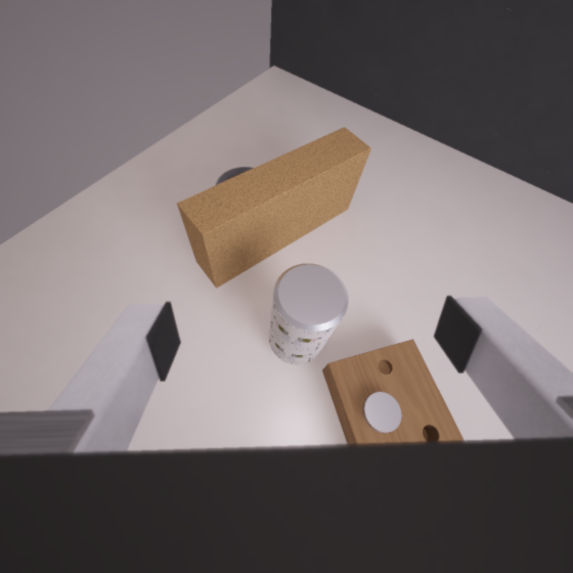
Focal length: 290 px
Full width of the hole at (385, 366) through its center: 1.6 centimetres
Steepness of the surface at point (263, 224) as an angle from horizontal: 90 degrees
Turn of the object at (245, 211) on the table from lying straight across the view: 39 degrees
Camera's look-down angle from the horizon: 61 degrees
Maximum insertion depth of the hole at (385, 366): 0.7 centimetres
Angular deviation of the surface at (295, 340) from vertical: 0 degrees
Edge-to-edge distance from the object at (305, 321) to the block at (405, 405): 1.6 centimetres
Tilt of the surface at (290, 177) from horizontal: 0 degrees
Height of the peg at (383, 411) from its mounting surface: 0.9 centimetres
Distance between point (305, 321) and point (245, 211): 13.7 centimetres
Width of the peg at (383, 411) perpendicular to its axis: 3.6 centimetres
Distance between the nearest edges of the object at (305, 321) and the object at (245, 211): 8.0 centimetres
